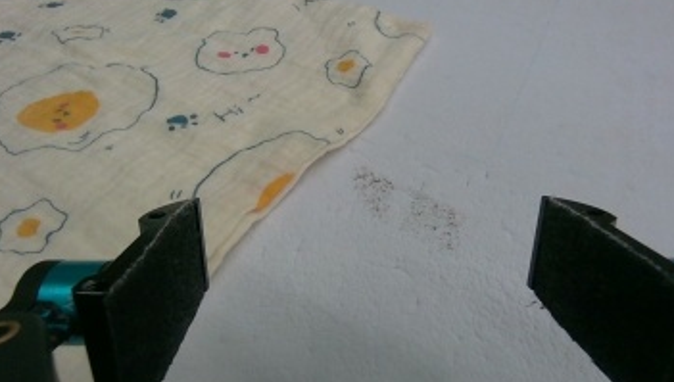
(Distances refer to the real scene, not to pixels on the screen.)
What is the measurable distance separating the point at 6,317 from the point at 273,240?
0.348ft

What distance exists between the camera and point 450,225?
168 mm

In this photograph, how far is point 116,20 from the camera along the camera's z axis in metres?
0.277

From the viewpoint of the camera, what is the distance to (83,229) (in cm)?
16.4

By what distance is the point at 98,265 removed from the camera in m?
0.075

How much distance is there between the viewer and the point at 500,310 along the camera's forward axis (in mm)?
145

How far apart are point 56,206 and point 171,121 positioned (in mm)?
65

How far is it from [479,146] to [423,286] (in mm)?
82

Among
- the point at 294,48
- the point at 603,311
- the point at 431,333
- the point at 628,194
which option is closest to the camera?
the point at 603,311

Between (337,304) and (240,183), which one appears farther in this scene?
(240,183)

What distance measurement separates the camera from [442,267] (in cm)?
15.5

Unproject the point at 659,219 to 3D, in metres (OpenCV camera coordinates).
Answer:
(0.131, 0.012, 0.172)

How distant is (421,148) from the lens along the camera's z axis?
0.649 feet

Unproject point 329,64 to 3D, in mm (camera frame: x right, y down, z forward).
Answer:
(-5, -73, 243)

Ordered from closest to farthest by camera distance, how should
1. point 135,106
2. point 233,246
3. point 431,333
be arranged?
point 431,333
point 233,246
point 135,106

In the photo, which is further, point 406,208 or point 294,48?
point 294,48

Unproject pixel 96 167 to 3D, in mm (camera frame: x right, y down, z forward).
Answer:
(-110, -10, 187)

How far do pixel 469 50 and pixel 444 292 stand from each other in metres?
0.164

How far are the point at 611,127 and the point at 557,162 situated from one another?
0.042 metres

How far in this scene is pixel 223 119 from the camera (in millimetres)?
210

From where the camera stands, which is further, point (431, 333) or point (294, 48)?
point (294, 48)

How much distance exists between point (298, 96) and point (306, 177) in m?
0.058

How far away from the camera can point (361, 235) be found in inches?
6.49
